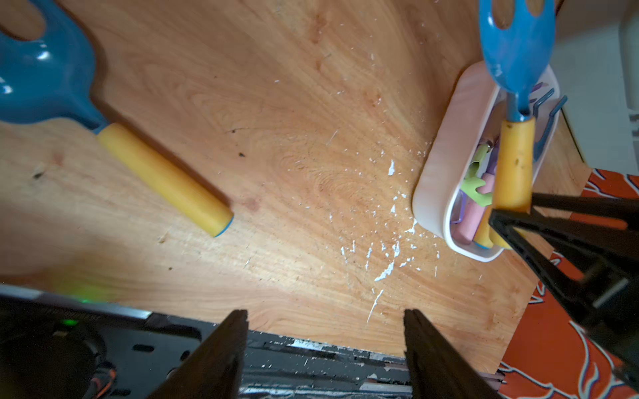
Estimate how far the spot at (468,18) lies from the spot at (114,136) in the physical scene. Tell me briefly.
Around 39 cm, point to point.
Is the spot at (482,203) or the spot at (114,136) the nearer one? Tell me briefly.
The spot at (114,136) is nearer.
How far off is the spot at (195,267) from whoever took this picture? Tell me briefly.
About 20 cm from the camera.
